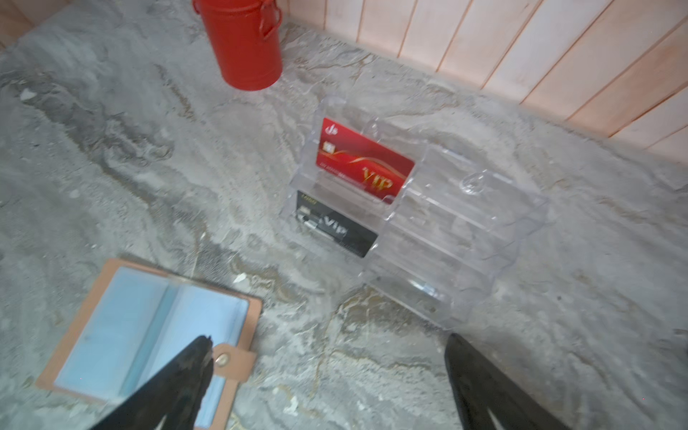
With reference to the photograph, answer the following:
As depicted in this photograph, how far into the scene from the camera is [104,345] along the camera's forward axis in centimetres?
21.0

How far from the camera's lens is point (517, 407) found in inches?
2.40

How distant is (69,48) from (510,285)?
676mm

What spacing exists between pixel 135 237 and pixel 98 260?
38mm

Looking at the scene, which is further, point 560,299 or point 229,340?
point 560,299

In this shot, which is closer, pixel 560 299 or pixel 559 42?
pixel 560 299

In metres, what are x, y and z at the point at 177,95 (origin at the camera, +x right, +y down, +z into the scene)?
(-0.214, -0.152, 0.338)

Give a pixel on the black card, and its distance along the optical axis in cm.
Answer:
[337,228], 24.6 cm

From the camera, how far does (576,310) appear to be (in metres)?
0.258

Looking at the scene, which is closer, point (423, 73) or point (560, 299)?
point (560, 299)

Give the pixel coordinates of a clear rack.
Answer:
[464,230]

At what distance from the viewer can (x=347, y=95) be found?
35.7 centimetres

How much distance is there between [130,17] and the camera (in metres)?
0.397

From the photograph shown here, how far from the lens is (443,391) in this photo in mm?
223

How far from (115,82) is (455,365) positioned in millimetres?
489

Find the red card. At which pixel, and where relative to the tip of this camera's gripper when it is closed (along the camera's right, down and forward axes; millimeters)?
(364, 163), offset (32, -93, 131)

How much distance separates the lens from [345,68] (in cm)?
37.8

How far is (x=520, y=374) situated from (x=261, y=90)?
0.439m

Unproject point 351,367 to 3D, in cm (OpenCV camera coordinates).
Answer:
(2.0, 13.6, 22.6)

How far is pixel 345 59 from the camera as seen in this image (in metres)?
0.386
